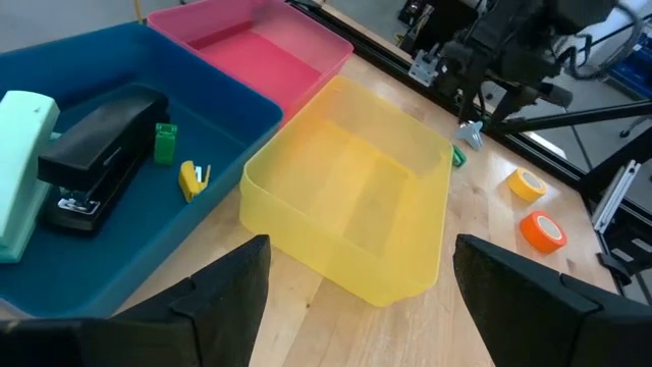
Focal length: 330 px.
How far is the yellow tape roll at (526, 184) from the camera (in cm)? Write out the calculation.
Real size ≈ 6.0 cm
Edges: (511, 173), (540, 197)
Apparent size = √((540 - 511)² + (197 - 173)²) = 38 px
Depth = focal length · real size / apparent size = 330 · 6.0 / 38 = 52.1 cm
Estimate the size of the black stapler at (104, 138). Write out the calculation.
Real size ≈ 14.0 cm
Edges: (48, 223), (139, 87)
Apparent size = √((139 - 48)² + (223 - 87)²) = 164 px
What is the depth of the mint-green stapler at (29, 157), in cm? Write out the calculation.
Real size ≈ 10.8 cm
Edges: (29, 92), (29, 240)
Apparent size = 240 - 92 = 148 px
Depth = focal length · real size / apparent size = 330 · 10.8 / 148 = 24.1 cm
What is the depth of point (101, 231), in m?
0.254
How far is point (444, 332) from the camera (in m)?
0.321
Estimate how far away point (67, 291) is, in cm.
22.1
